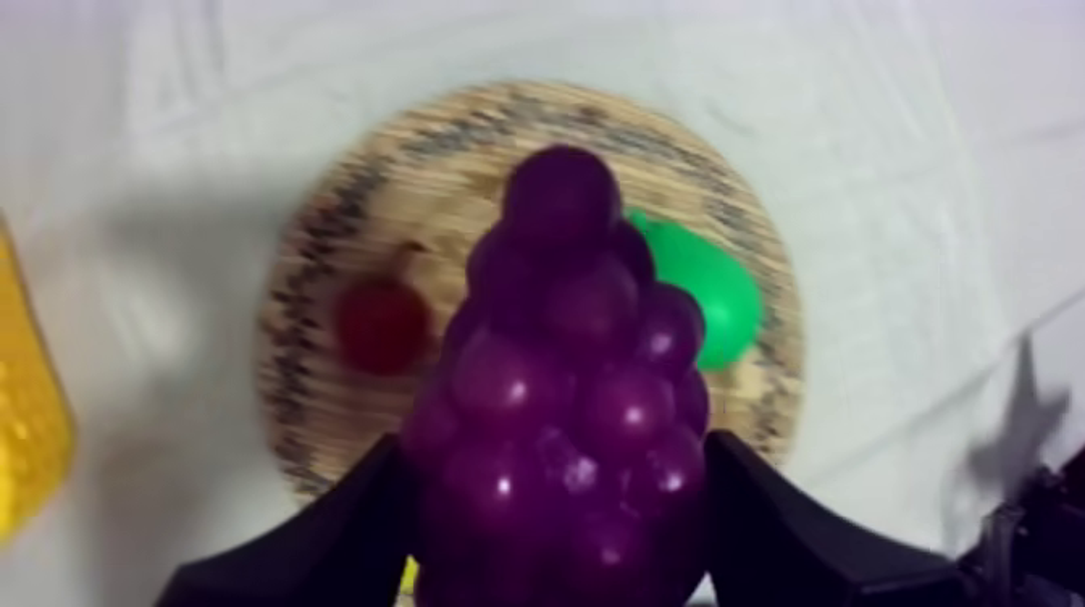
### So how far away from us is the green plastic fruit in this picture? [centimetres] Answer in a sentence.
The green plastic fruit lies at roughly 30 centimeters from the camera.

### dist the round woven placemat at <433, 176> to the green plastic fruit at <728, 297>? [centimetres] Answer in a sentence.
The vector from the round woven placemat at <433, 176> to the green plastic fruit at <728, 297> has a length of 17 centimeters.

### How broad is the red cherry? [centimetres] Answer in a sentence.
The estimated width of the red cherry is 5 centimeters.

